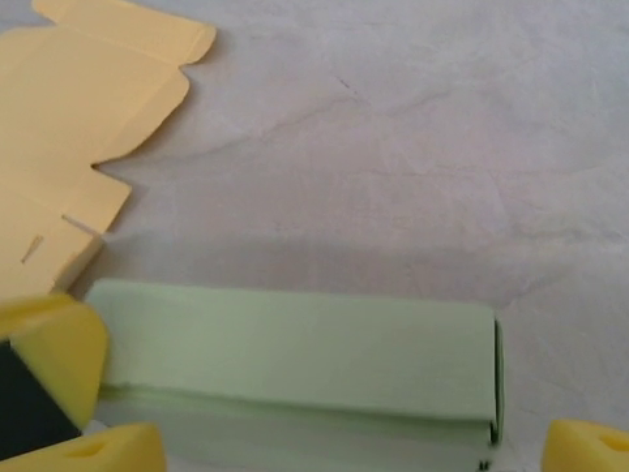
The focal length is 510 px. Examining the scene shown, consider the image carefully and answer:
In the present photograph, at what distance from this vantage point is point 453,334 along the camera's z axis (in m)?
0.152

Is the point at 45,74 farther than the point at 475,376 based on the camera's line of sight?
Yes

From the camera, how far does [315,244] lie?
300 millimetres

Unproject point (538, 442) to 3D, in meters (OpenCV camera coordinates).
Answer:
(0.103, 0.095, 0.226)

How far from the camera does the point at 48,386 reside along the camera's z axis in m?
0.144

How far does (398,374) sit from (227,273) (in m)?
0.173

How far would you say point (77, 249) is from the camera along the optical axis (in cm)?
33.7

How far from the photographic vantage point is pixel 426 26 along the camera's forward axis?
0.360m

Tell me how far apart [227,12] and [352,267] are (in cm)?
24.8

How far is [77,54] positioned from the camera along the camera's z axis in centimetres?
42.7

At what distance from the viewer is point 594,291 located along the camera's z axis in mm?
251

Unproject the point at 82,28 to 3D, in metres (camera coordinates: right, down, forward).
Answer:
(-0.192, -0.173, 0.442)

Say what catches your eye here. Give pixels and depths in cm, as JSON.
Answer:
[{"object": "paper box", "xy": [304, 357], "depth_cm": 15.9}]

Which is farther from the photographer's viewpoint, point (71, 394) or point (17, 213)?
point (17, 213)

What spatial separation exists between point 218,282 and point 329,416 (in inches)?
6.52

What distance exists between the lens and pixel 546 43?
12.98 inches

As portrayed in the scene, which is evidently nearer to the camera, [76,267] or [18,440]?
[18,440]

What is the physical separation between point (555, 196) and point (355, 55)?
170 mm
